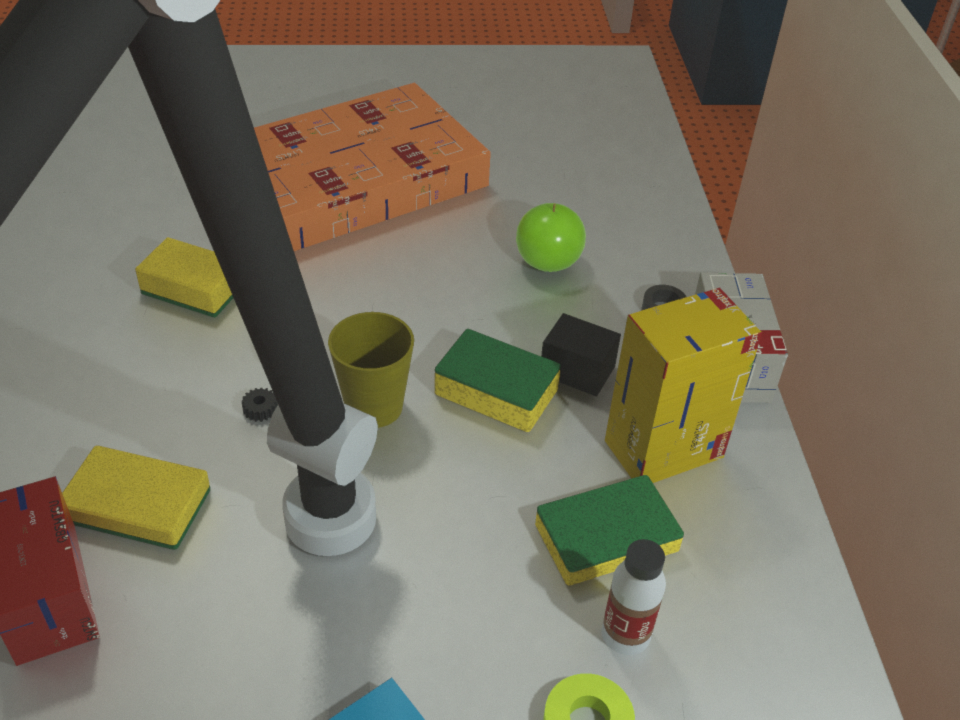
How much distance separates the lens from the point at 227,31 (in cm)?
307.3

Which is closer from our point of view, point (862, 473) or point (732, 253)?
point (862, 473)

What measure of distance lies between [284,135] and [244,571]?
2.019 feet

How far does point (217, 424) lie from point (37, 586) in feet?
0.87

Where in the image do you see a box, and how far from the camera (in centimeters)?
(582,353), 108.1 centimeters

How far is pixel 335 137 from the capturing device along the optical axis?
4.385ft

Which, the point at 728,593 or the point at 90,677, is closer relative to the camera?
the point at 90,677

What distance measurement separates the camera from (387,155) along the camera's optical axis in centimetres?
131.3

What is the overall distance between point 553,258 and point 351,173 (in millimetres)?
273

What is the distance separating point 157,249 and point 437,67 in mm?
577

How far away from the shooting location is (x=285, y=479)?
3.320ft

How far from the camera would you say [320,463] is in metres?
0.87

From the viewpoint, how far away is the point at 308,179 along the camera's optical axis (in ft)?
4.17

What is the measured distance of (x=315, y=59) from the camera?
1577mm

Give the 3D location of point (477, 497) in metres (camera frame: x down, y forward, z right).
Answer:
(0.130, 1.006, -0.002)

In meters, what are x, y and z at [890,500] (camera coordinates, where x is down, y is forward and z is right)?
(0.175, 1.325, 0.511)

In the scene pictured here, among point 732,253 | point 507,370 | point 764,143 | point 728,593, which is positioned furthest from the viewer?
point 732,253

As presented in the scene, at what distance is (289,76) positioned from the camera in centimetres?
154.0
